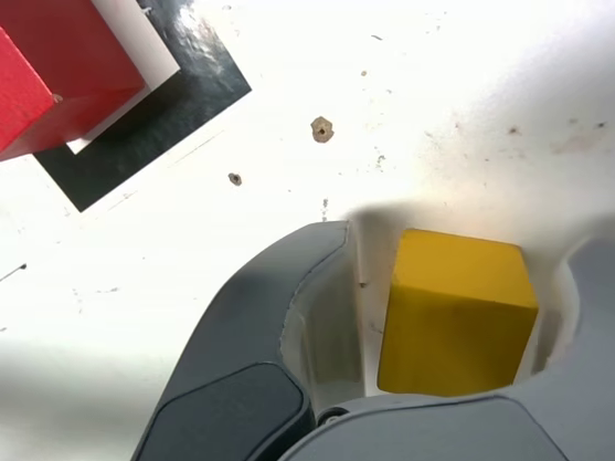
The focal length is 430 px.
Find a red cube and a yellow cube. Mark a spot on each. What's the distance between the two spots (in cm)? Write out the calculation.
Red cube: pixel (54, 77), depth ≈ 11.7 cm
Yellow cube: pixel (457, 315), depth ≈ 11.6 cm
Difference across the image ≈ 12.7 cm
Depth difference = 11.7 - 11.6 = 0.1 cm
Straight-line distance = √(difference across the image² + depth difference²) = √(12.7² + 0.1²) = 12.7 cm
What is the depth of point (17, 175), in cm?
18.0
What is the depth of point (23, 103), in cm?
11.7
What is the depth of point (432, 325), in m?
0.12
